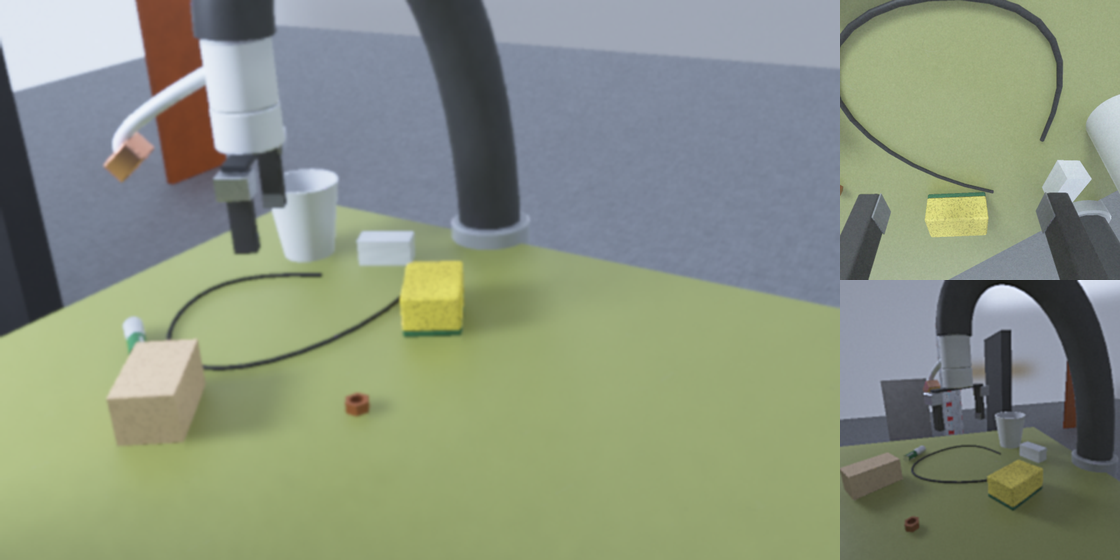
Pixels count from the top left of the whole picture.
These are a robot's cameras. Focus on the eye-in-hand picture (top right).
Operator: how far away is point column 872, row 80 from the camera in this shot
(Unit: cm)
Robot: 15.5 cm.
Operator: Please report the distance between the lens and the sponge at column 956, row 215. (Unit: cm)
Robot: 25.2 cm.
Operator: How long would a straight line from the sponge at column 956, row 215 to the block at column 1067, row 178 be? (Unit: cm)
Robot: 14.4 cm.
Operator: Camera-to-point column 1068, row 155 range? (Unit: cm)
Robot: 24.3 cm.
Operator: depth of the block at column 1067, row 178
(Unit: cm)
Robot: 22.6 cm.
